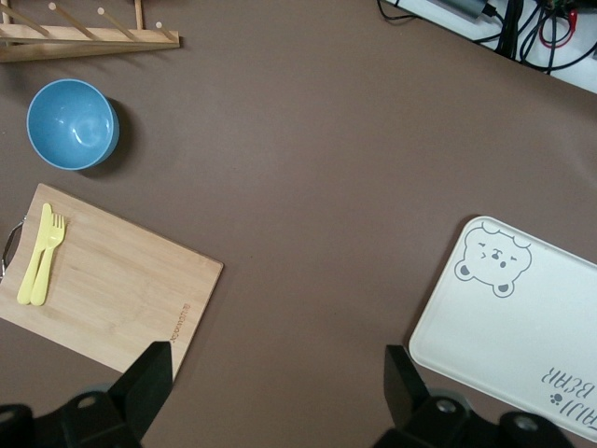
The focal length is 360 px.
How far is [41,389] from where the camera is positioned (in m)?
0.615

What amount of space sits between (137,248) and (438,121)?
53.0 cm

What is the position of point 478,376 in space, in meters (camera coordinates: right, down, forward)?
(0.292, 0.245, 0.592)

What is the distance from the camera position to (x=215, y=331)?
0.604m

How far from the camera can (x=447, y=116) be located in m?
0.577

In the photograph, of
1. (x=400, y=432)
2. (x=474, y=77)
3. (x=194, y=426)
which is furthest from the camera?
(x=194, y=426)

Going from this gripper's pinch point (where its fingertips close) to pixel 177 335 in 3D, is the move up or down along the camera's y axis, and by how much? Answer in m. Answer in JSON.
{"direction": "down", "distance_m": 0.116}

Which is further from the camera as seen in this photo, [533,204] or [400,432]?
[533,204]

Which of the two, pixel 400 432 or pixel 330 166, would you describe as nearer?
pixel 400 432

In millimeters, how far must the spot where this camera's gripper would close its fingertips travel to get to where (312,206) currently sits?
438

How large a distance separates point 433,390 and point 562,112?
49.8 centimetres

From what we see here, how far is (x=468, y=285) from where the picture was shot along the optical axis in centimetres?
58.7

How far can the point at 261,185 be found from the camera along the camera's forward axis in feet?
1.934

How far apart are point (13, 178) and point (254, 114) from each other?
417mm

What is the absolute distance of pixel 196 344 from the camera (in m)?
0.605

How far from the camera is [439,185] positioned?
1.916 ft

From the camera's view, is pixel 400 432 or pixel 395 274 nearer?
pixel 400 432

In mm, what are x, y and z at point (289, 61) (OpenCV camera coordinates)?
(-19, -267, 577)

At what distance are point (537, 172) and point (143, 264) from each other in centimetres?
65.8

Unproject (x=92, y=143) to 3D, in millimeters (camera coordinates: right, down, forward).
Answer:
(-336, -136, 577)

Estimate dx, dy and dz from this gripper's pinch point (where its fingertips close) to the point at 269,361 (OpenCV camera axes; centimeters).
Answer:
(-4.4, 16.2, 44.1)

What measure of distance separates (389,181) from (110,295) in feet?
1.623

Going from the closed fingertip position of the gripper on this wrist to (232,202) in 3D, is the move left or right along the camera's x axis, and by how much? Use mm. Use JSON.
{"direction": "left", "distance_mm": 102}

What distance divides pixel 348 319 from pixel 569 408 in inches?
15.47

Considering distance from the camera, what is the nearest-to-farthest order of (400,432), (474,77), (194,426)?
(400,432) < (474,77) < (194,426)

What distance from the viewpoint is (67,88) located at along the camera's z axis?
1.783 feet

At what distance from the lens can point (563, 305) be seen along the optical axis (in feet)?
1.920
